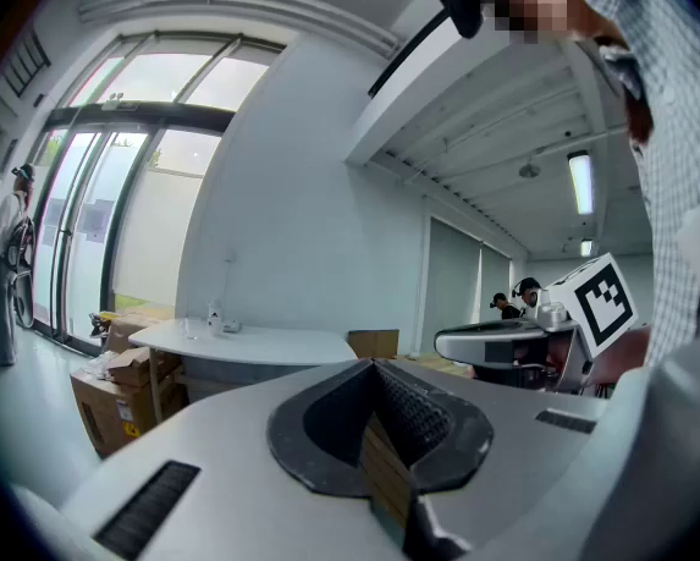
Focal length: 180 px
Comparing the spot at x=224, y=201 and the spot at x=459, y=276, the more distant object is the spot at x=459, y=276.
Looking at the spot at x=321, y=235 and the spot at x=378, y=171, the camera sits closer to the spot at x=321, y=235.
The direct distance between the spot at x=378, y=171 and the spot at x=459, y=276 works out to 6.8 feet.
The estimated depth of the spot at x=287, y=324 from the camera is 4.8 feet.
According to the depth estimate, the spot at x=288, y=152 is 4.7 feet from the camera.
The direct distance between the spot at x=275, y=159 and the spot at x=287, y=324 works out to 4.7 feet.
